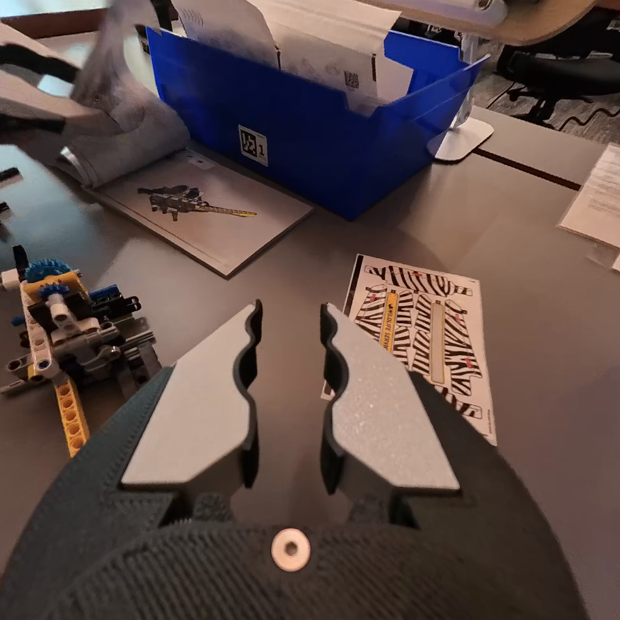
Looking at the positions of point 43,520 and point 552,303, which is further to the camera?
point 552,303

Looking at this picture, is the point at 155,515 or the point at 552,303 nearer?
the point at 155,515

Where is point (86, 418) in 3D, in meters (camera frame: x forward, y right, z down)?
(0.170, -0.130, 0.063)

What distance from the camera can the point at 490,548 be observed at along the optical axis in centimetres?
5.3

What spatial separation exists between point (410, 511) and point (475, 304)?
9.25 inches

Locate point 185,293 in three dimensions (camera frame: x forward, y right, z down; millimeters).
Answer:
(239, -98, -12)

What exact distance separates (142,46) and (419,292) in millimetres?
742

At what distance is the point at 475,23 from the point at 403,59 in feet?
0.279

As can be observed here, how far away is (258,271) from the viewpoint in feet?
0.862

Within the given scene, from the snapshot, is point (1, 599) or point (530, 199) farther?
point (530, 199)

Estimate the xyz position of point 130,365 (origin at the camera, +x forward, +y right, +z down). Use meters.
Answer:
(0.181, -0.109, 0.034)

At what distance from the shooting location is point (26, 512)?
13.8cm

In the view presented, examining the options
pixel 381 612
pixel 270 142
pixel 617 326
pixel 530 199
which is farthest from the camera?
pixel 530 199

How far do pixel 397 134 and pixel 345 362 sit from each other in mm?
253

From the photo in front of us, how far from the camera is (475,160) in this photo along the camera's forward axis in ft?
1.427

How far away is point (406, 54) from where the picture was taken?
1.272 ft

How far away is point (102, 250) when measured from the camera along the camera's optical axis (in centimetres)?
26.0

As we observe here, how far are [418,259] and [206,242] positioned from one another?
0.621 ft

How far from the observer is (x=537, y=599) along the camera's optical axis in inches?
1.84

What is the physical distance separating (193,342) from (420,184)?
31.5 cm

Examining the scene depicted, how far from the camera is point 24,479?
14.6 centimetres

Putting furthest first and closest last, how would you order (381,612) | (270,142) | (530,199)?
(530,199), (270,142), (381,612)

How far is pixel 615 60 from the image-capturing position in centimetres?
191.1
